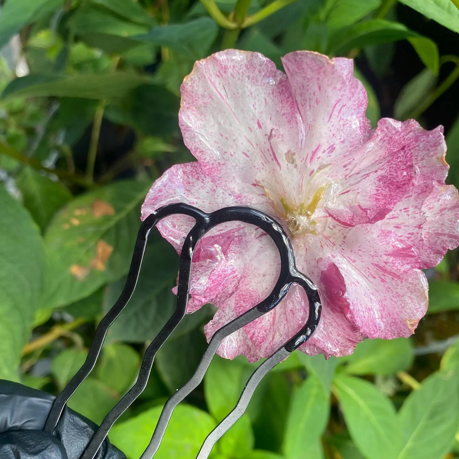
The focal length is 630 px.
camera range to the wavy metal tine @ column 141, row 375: 14.3 centimeters.
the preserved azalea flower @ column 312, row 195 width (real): 8.0 centimeters.
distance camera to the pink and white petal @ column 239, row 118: 14.5 centimeters.
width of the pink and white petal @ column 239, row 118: 3.1 centimeters.
